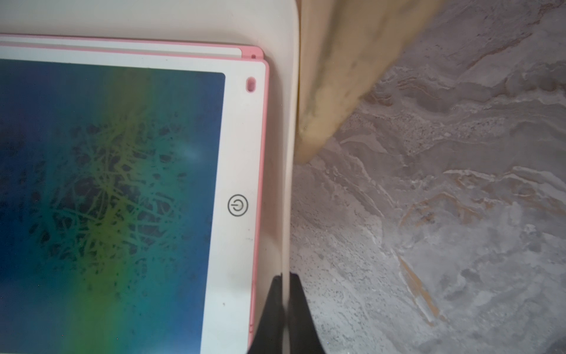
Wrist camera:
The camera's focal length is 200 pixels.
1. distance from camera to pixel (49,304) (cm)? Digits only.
11.5
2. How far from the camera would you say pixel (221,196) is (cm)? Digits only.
11.7
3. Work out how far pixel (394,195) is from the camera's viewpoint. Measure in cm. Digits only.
15.7
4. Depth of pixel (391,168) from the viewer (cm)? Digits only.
15.9
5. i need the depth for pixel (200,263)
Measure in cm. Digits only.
11.8
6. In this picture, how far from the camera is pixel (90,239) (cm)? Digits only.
11.8
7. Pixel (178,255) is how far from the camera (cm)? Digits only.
11.8
